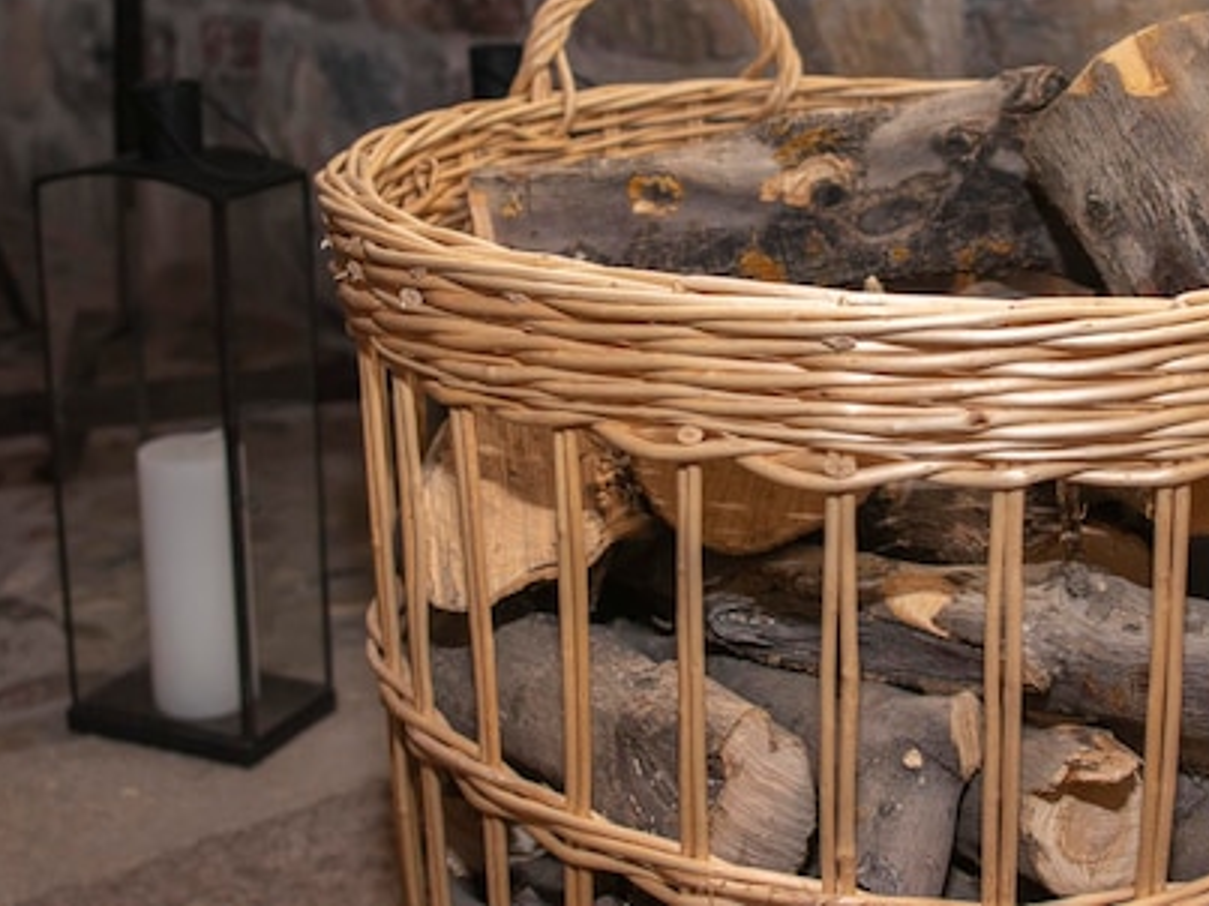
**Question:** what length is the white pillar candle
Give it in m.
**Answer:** About 0.17 m

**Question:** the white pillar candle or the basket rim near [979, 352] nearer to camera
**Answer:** The basket rim

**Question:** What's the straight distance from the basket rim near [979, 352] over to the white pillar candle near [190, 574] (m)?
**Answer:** About 0.76 m

